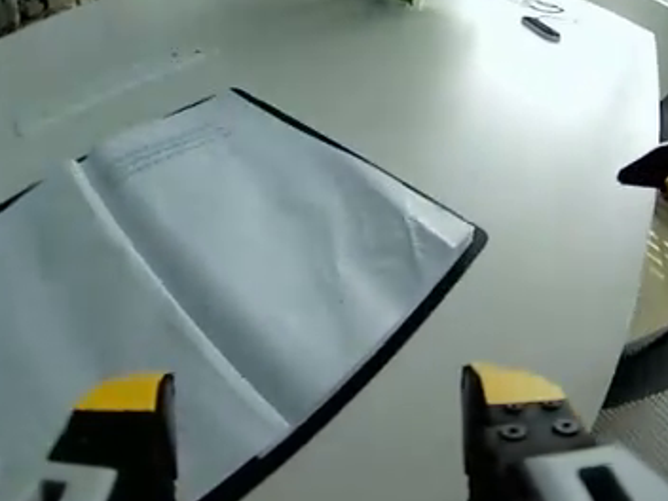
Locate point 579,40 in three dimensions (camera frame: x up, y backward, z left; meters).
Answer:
(0.468, -0.719, -0.595)

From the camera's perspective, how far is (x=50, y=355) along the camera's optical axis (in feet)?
0.645

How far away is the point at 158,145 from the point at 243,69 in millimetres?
193

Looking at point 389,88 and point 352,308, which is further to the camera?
point 389,88

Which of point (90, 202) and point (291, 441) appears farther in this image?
point (90, 202)

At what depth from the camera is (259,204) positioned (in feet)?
0.949

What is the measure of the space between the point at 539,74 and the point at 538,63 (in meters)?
0.056

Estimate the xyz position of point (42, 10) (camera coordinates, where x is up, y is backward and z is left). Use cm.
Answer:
(234.1, -272.2, 301.2)

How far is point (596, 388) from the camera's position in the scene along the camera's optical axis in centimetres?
21.2

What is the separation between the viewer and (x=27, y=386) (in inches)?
7.14

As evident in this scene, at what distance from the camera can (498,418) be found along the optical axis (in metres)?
0.083

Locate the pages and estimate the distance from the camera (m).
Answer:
(257,251), 0.259 m

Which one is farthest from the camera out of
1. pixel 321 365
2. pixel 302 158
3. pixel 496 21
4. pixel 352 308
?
pixel 496 21

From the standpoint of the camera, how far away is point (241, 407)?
19.4cm

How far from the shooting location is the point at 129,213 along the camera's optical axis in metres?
0.270

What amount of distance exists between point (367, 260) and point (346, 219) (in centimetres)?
4.0

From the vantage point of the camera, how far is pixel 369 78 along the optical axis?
454 millimetres

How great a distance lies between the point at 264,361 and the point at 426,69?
1.449ft
